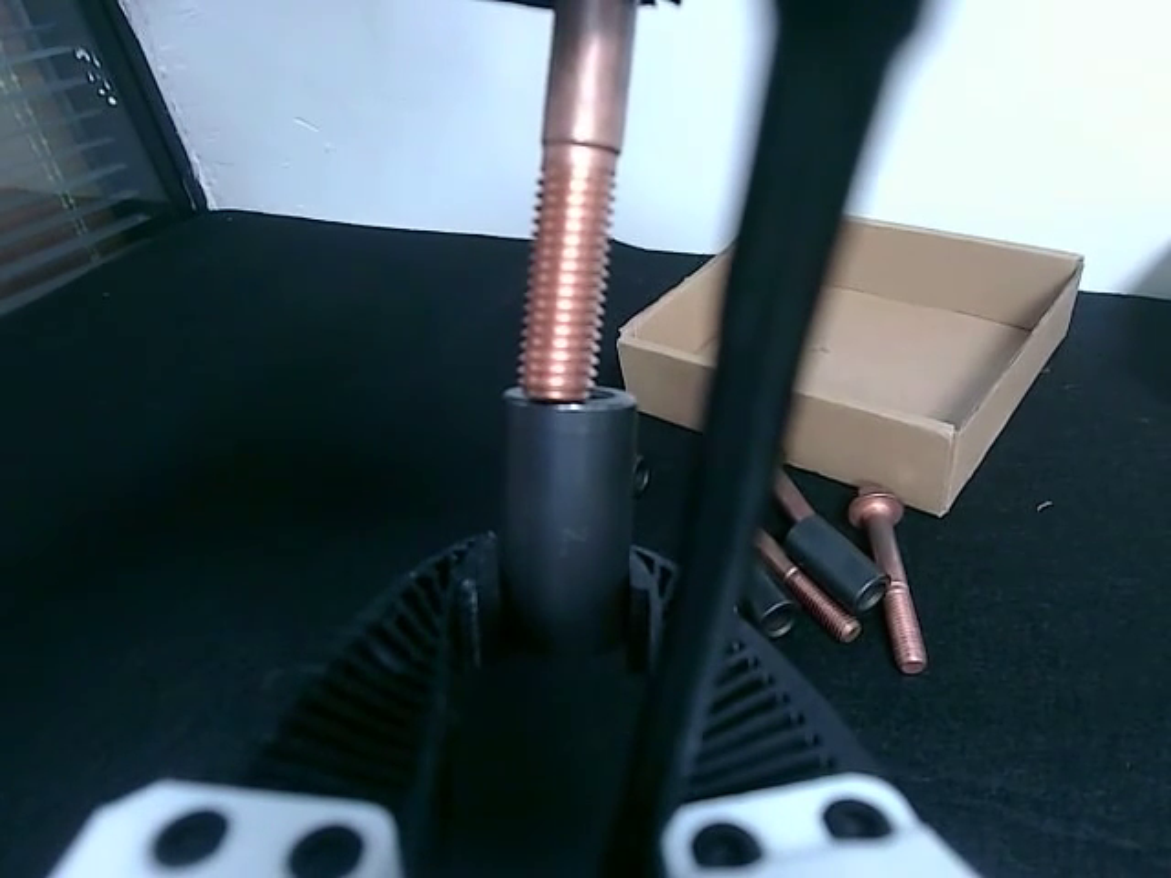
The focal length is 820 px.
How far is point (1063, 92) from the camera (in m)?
0.37
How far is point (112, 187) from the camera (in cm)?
61.4
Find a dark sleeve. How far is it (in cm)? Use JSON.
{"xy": [571, 514], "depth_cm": 11.6}
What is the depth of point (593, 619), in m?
0.12
